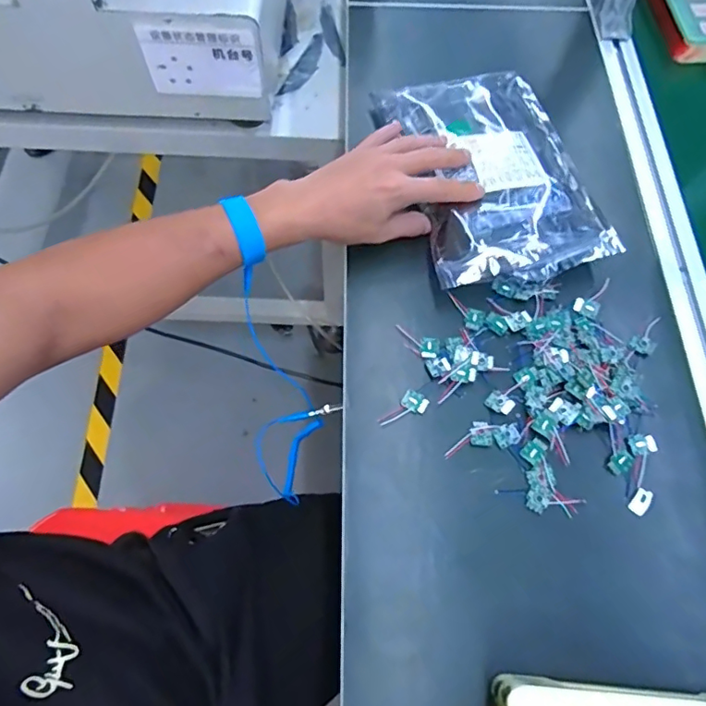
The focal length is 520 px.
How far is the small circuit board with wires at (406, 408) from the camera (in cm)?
42.9
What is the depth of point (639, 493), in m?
0.41
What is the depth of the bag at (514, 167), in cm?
51.3
